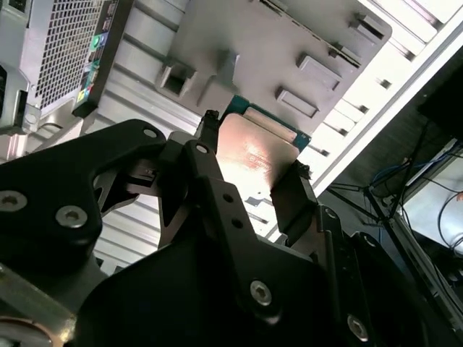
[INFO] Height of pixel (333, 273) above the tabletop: 31.9 centimeters.
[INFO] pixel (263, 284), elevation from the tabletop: 33.0 centimeters.
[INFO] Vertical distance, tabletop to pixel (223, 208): 30.9 centimeters.
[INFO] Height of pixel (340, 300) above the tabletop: 32.8 centimeters.
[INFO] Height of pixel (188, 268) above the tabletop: 32.6 centimeters.
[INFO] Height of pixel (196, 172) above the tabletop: 29.2 centimeters.
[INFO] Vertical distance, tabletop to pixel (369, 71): 0.0 centimeters.
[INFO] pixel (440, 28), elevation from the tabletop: 0.0 centimeters.
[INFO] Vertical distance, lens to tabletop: 36.9 centimeters.
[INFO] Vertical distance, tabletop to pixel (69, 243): 33.0 centimeters.
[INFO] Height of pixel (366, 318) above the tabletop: 33.1 centimeters.
